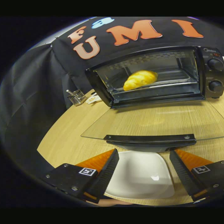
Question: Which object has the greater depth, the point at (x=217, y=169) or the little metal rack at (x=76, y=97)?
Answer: The little metal rack at (x=76, y=97)

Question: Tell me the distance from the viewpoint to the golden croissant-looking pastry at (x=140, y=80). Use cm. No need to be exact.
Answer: Roughly 22cm

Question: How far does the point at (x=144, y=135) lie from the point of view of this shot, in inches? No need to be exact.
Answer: Roughly 8in

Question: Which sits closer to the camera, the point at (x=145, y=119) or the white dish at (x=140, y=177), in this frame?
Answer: The white dish at (x=140, y=177)

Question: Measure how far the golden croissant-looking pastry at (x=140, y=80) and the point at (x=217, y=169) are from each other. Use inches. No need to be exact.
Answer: Roughly 9in

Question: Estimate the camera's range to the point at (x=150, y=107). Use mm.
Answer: Roughly 271mm

